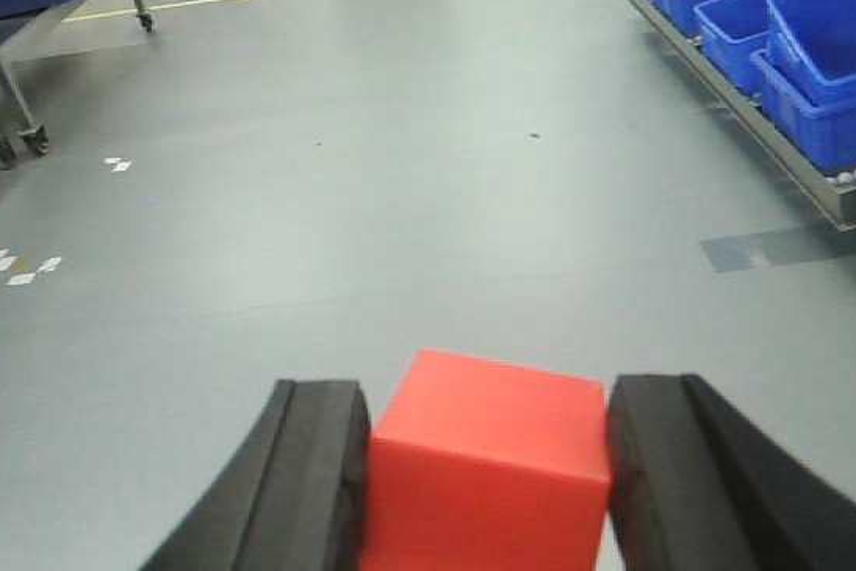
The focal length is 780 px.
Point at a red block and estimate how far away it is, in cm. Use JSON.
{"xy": [482, 487], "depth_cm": 10.6}
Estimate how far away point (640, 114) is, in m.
2.42
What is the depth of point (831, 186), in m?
1.57
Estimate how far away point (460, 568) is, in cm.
10.8
